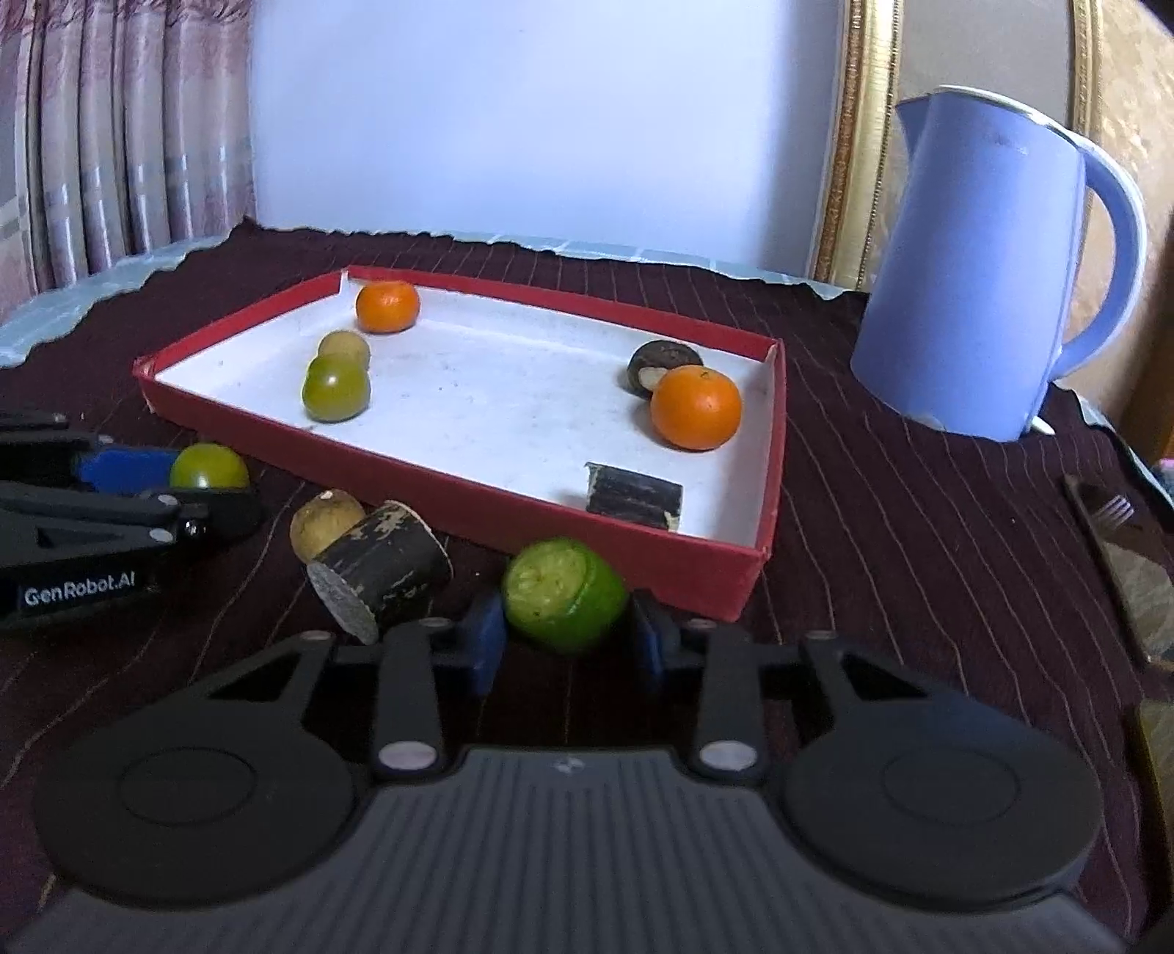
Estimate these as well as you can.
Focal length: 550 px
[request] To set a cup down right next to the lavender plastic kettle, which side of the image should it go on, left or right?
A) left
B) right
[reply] B
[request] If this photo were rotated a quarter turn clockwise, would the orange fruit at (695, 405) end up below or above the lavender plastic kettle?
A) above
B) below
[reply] A
